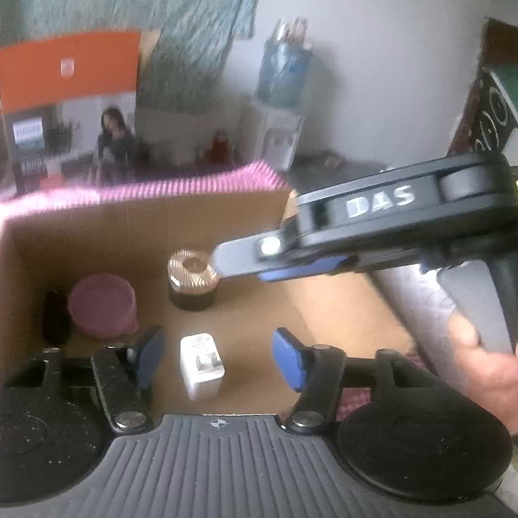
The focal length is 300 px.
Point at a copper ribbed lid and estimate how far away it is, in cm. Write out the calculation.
Location: (193, 274)
Edge pixels: (193, 250), (193, 295)
Size in the image = 295 - 250 = 45 px
True size: about 4.9 cm
Depth = focal length * true size / size in the image = 300 * 4.9 / 45 = 32.7 cm
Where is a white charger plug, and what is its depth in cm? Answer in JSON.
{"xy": [201, 366], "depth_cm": 22.5}
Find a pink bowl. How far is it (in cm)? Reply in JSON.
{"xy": [103, 305], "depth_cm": 28.4}
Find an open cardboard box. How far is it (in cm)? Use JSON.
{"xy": [123, 222], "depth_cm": 28.3}
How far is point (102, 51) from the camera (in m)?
0.63
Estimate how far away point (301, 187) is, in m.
1.53
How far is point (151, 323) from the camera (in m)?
0.30
